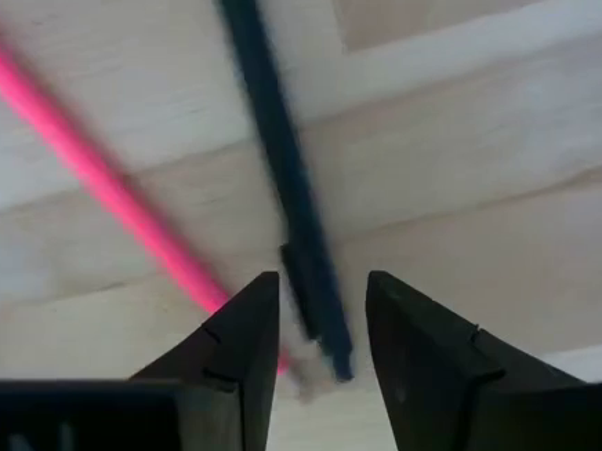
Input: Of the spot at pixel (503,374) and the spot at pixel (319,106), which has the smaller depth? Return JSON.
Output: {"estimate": "spot at pixel (503,374)"}
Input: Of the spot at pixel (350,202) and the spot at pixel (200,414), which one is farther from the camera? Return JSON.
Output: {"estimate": "spot at pixel (350,202)"}
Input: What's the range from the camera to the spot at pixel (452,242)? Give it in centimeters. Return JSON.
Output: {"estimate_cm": 12.2}
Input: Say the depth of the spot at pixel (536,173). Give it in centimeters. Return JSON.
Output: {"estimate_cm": 11.7}
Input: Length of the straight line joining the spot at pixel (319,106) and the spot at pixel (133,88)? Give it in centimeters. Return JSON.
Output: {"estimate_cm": 4.9}
